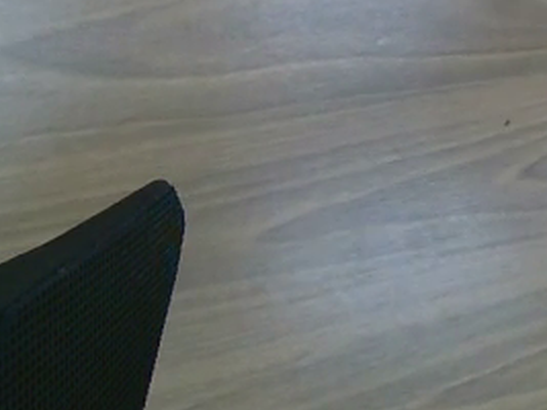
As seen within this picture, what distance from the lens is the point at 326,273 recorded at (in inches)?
10.80

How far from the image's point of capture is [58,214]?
251mm

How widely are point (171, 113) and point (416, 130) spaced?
3.30 inches

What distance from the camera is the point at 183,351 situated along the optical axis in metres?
0.266

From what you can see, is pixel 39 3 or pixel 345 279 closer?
pixel 39 3

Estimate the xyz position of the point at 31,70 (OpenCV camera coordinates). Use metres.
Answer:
(-0.070, -0.040, 0.243)

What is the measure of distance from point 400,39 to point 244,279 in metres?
0.095

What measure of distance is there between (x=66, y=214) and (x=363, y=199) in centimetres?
9.4

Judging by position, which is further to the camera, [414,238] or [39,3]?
[414,238]

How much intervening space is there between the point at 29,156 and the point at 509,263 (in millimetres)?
167

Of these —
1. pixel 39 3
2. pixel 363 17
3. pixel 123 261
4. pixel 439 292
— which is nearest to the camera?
pixel 123 261

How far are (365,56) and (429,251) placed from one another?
0.072m

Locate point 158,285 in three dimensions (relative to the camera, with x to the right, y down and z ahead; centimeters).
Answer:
(-1.9, 1.3, 14.3)

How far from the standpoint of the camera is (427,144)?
0.909 ft

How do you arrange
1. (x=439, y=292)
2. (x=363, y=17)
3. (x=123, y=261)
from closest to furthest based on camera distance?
(x=123, y=261) → (x=363, y=17) → (x=439, y=292)

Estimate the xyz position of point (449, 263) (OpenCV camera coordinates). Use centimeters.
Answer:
(6.3, 2.1, 28.5)

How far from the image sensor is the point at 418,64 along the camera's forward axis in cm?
27.2

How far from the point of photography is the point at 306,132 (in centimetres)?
26.6

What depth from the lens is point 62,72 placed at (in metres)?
0.245

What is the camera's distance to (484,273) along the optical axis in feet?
0.949

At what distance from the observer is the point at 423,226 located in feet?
0.921

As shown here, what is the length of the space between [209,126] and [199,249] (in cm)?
3.9

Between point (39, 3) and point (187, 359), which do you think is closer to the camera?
point (39, 3)
